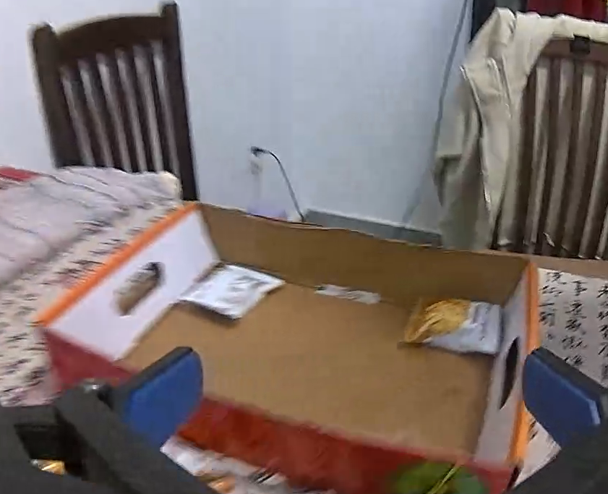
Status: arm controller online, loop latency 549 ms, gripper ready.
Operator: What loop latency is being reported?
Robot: 549 ms
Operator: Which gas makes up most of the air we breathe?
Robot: Nitrogen
Operator: Which is farther away in this picture, the yellow packet near (460, 322) or pixel (296, 190)?
Robot: pixel (296, 190)
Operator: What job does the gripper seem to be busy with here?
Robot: It seems to be moving small packets into or out of a box.
Operator: I want to know how far the silver packet near (233, 291) is from the yellow packet near (460, 322). [centimeters]
Robot: 19.9
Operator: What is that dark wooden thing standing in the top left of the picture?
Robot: It is a chair with a slatted back.
Operator: Which has more distance from the camera: pixel (119, 482) or the box near (334, 358)?
Robot: box near (334, 358)
Operator: What is the depth value of the silver packet near (233, 291) (centimeters)?
Robot: 47.7
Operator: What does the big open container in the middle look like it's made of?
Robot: It looks like it's made of cardboard.
